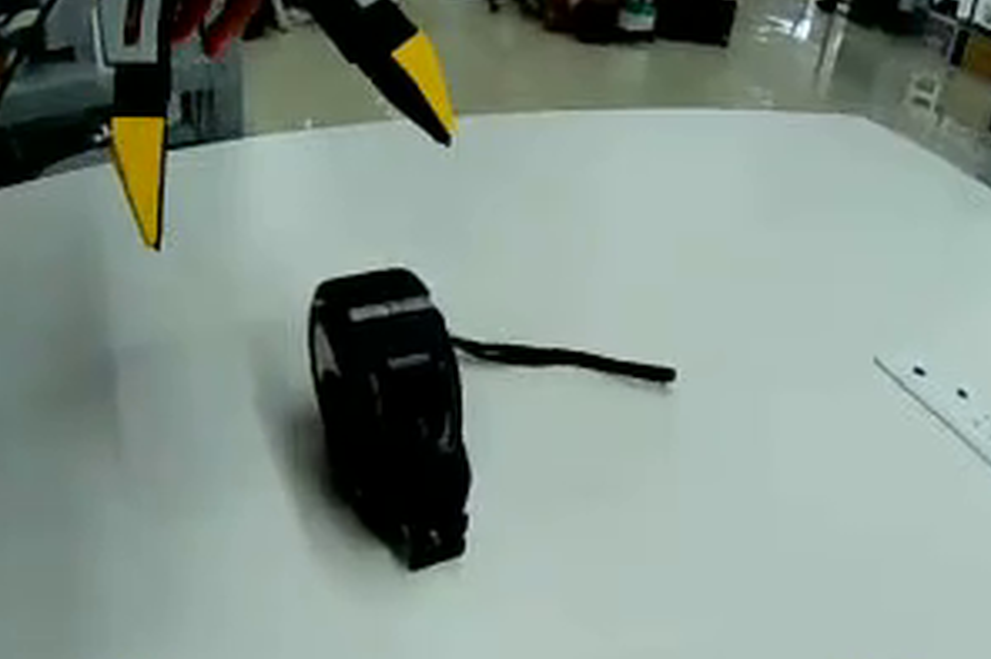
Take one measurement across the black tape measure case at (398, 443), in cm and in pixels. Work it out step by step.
True size ≈ 11.3 cm
Edges: (367, 276), (421, 565)
Size in the image = √((421 − 367)² + (565 − 276)²) = 294 px
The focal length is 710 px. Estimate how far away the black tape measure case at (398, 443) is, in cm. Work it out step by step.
Distance = focal length × true size ÷ size in the image = 710 × 11.3 ÷ 294 = 27.3 cm
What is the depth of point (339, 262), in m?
0.439
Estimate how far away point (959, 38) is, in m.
4.655
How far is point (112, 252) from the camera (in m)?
0.424
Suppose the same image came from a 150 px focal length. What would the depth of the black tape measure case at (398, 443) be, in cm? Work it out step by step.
Distance = focal length × true size ÷ size in the image = 150 × 11.3 ÷ 294 = 5.8 cm
